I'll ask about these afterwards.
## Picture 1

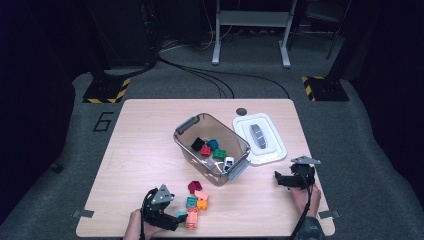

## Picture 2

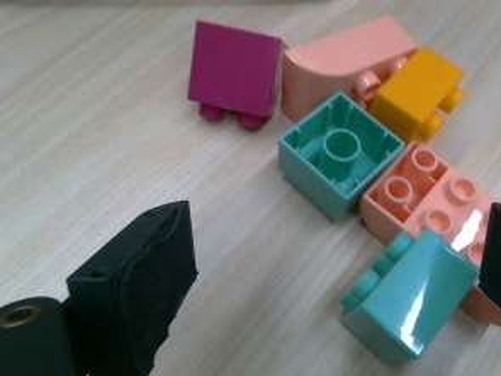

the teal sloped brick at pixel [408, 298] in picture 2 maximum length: 4.0 cm
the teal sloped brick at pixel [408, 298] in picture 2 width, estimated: 2.5 cm
